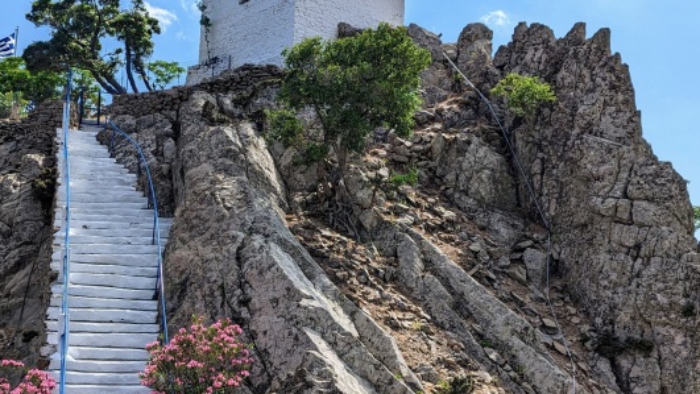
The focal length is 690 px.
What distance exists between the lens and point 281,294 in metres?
12.8

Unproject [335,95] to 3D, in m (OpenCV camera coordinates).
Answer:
(-0.38, -2.57, 17.57)

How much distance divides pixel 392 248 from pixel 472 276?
2037 mm

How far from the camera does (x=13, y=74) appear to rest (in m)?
33.1

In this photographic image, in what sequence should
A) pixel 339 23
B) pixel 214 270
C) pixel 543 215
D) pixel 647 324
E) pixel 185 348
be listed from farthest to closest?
1. pixel 339 23
2. pixel 543 215
3. pixel 647 324
4. pixel 214 270
5. pixel 185 348

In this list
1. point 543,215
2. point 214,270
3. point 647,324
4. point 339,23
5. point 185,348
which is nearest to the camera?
point 185,348

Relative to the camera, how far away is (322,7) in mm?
27243

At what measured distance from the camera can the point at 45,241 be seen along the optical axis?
17.1 meters

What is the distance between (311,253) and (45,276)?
6318mm

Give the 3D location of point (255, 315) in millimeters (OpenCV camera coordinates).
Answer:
(-1756, 2191, 12659)

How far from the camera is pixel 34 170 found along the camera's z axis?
789 inches

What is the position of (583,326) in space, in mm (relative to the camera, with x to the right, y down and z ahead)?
(5640, 3141, 17240)

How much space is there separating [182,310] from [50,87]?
22.7 metres

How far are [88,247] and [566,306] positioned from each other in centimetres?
1168

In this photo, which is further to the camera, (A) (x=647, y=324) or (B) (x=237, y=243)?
(A) (x=647, y=324)

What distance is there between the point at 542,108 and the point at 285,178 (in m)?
8.48

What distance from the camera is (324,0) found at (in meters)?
27.4

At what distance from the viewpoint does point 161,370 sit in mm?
11120

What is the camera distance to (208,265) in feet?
45.5

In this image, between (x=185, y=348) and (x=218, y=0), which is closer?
(x=185, y=348)

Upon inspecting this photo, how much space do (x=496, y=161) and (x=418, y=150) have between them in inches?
91.3

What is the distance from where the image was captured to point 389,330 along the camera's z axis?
14247mm

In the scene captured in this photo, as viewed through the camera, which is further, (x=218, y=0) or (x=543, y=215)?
(x=218, y=0)
